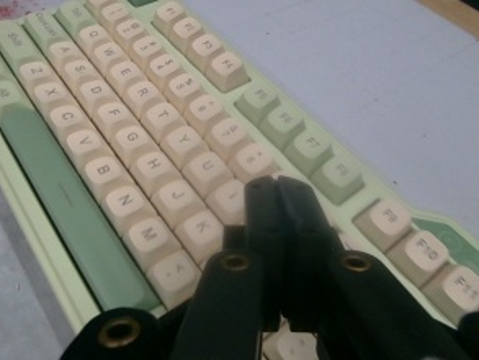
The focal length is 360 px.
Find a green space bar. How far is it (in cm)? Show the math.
Location: (115, 280)
Endpoints: (54, 223), (91, 200)
Size in pixels = sqrt((91 - 54)^2 + (223 - 200)^2) = 44 px
Physical size ≈ 1.6 cm
Distance from the camera = focal length * physical size / size in pixels = 360 * 1.6 / 44 = 13.1 cm
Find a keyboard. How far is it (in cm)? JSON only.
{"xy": [129, 121], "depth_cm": 17.0}
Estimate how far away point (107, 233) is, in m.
0.139
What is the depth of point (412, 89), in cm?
26.3
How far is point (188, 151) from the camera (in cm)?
16.3
